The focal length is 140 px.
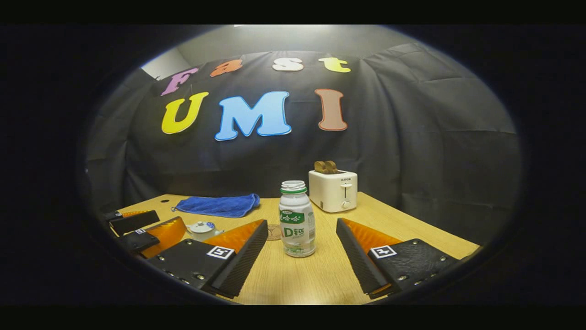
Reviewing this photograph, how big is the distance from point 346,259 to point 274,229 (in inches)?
7.95

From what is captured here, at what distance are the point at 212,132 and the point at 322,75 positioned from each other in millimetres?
656

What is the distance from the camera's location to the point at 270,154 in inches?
23.11

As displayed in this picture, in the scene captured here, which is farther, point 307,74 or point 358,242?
point 307,74

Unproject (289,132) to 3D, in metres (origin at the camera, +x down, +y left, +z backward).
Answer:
(-0.211, 0.018, -0.572)

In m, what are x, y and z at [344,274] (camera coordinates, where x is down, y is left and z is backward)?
(0.189, -0.086, -0.159)

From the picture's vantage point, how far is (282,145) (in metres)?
0.582

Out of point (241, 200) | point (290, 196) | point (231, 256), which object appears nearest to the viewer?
point (231, 256)

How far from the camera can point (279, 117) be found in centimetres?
55.3

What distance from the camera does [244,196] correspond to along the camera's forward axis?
537 millimetres

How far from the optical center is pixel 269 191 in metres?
0.618

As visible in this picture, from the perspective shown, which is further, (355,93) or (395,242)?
(355,93)

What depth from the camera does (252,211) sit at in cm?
46.6

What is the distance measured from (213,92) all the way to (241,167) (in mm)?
542

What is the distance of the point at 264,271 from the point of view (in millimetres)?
178

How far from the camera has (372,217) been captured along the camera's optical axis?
36.2 cm

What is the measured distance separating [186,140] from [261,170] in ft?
1.610

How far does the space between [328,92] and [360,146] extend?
0.342 meters

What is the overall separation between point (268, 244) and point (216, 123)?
0.624 metres

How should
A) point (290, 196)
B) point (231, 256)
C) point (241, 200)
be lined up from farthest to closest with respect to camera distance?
point (241, 200), point (290, 196), point (231, 256)

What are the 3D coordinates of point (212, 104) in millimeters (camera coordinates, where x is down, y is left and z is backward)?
(-425, 422, -522)

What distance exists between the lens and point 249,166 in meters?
0.590
